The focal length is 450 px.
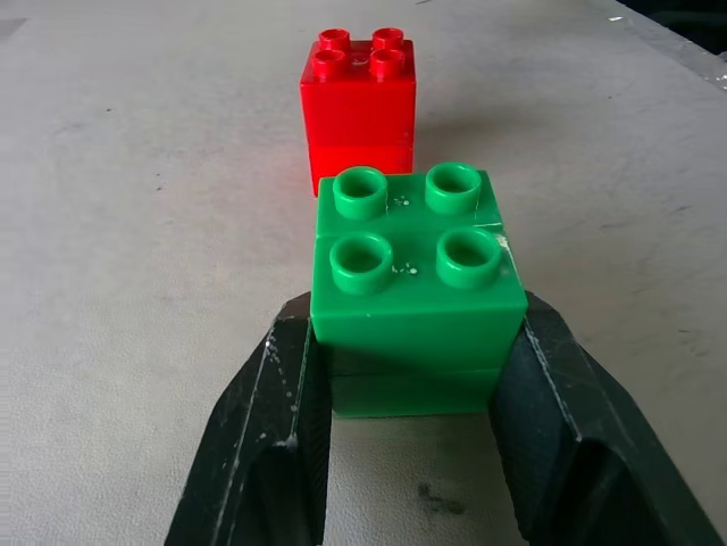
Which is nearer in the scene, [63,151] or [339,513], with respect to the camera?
[339,513]

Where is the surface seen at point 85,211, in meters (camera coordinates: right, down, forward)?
(-0.089, -0.021, 0.142)

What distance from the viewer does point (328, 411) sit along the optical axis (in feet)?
0.279

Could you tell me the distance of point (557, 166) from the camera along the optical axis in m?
0.149

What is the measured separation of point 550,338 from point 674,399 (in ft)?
0.122

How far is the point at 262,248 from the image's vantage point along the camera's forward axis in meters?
0.125

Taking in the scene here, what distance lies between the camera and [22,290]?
118 millimetres

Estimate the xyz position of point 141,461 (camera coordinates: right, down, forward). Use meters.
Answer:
(-0.042, 0.035, 0.084)

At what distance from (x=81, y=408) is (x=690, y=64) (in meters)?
0.261

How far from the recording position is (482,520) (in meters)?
0.074

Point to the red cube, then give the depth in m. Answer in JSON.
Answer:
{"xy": [358, 96], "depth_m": 0.114}

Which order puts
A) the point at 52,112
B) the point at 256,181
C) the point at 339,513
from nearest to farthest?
the point at 339,513 → the point at 256,181 → the point at 52,112

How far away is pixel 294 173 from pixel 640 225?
0.107 meters

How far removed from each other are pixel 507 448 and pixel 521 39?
0.723 ft

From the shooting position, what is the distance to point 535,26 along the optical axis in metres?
0.236

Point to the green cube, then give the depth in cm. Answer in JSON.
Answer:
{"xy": [414, 291], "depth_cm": 7.1}

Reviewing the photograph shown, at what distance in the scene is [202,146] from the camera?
0.168m

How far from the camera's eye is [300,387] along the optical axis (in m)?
0.066

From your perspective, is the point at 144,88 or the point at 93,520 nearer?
the point at 93,520
